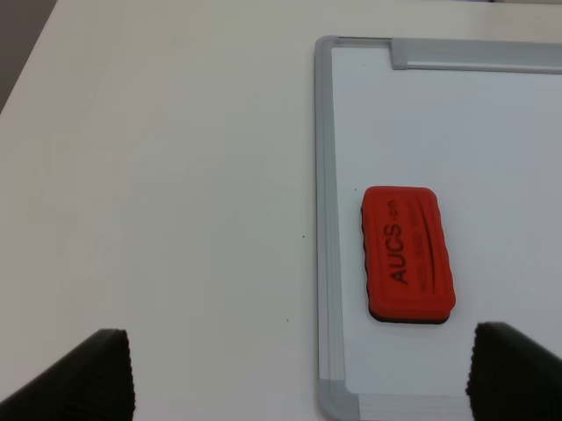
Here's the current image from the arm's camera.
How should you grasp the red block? Close the jaws across its narrower sides.
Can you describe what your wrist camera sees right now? A small whiteboard with a silvery gray frame lies flat on a pale, plain surface, partly out of view on the right. A red rectangular block with dark lettering rests on the board. The dark tips of my gripper show at the lower left and lower right, with nothing held between them.
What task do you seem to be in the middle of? Possibly reaching to pick up the whiteboard eraser.
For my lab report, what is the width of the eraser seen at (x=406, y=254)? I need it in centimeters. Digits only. 5.9
